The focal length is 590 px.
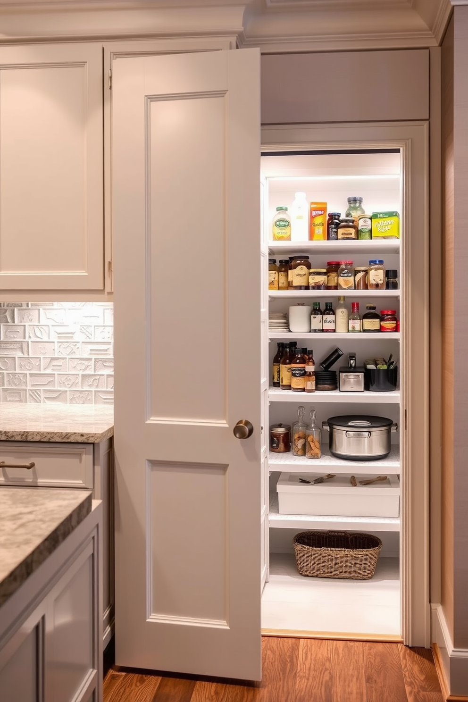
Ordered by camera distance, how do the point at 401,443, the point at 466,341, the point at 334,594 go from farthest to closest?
the point at 334,594
the point at 401,443
the point at 466,341

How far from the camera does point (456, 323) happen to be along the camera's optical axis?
2.08 metres

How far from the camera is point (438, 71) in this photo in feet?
7.65

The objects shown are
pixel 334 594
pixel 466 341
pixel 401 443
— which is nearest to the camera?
pixel 466 341

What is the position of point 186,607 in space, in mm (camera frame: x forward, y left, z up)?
(2152, 173, -931)

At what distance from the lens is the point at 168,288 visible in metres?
2.13

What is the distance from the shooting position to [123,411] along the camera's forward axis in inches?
85.6

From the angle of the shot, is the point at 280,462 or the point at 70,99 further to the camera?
the point at 280,462

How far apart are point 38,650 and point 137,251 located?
1425 millimetres

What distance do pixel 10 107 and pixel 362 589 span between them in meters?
2.71

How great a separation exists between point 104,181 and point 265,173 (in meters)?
0.97

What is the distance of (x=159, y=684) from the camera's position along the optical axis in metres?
2.14

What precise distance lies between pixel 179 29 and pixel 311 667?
2468 mm

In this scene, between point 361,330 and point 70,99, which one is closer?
point 70,99

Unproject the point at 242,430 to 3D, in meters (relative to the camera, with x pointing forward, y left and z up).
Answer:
(2.05, -0.03, -0.27)

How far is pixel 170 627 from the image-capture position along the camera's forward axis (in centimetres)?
216

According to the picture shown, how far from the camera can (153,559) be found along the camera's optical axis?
2.18m

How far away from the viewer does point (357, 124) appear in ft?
7.82

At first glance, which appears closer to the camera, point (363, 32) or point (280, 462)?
point (363, 32)

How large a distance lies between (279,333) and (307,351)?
19cm

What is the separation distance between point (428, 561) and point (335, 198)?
78.3 inches

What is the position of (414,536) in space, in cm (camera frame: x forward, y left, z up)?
(241, -73, -75)

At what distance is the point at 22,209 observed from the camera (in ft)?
7.63
